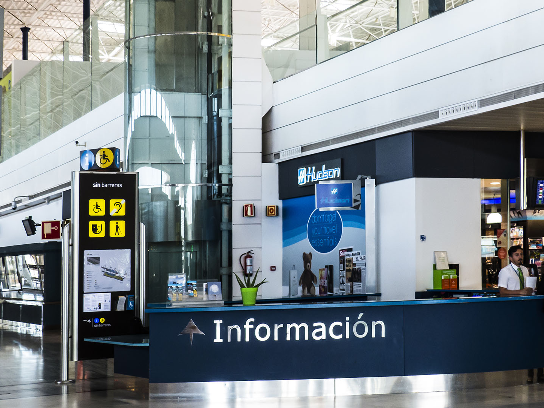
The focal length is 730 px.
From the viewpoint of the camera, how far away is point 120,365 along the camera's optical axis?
7.80m

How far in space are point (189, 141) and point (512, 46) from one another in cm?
620

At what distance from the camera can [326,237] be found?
1222 centimetres

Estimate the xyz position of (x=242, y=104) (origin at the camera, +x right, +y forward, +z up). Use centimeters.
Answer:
(-54, 1317, 180)

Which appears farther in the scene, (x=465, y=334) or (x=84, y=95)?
(x=84, y=95)

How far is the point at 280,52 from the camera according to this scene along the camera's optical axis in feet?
43.8

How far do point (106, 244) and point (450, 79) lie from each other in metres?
4.63

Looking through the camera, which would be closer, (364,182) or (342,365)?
(342,365)

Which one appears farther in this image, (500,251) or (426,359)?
(500,251)

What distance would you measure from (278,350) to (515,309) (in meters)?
2.54

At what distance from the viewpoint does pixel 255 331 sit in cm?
711

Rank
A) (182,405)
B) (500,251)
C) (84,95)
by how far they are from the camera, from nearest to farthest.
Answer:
1. (182,405)
2. (500,251)
3. (84,95)

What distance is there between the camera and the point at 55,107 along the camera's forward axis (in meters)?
18.5

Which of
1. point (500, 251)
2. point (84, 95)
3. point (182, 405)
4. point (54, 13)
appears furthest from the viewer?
point (54, 13)

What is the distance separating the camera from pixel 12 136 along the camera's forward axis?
2208 cm

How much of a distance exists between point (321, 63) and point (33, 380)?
6655 mm

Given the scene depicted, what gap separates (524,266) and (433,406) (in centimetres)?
317

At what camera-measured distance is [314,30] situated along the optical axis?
40.0ft

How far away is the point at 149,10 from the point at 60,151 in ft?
20.7

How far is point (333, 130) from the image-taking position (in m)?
11.6

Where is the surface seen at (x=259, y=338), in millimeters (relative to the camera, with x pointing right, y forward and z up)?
(-120, 7109, -1315)

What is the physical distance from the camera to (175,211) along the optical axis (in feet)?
40.9

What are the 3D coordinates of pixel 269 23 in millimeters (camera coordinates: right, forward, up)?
(-126, 32344, 7994)
